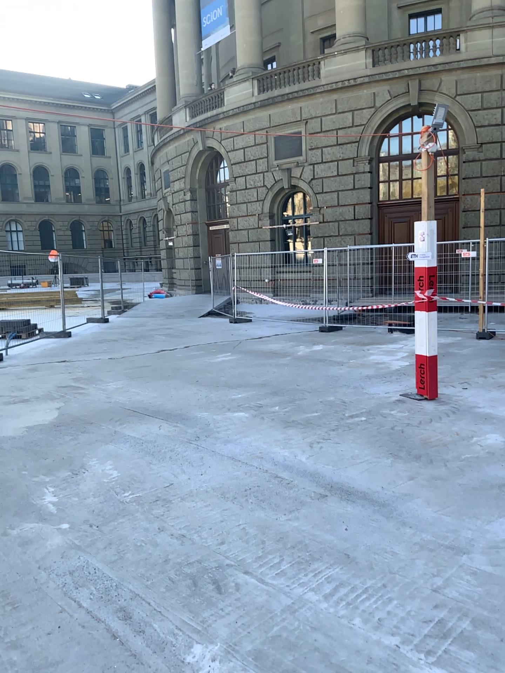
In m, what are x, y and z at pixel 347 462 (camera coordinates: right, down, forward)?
(0.76, 1.05, 4.41)

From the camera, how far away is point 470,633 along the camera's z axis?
2.39 meters

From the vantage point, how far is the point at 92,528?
134 inches

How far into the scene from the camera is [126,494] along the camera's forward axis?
3.88 m

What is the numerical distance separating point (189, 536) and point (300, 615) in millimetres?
951

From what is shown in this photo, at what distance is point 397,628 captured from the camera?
2430 mm

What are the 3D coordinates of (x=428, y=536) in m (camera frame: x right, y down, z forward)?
(1.02, 1.20, 3.22)

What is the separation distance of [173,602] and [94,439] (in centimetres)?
256

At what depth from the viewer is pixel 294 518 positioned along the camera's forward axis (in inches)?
137

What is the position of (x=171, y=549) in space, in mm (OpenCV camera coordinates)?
(-450, 1233, 3127)

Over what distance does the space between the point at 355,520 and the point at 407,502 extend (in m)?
0.46

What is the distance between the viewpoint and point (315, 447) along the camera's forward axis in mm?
4781

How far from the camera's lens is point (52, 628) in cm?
246

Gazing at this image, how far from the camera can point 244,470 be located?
430 cm

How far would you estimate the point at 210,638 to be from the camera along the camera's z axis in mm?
2375
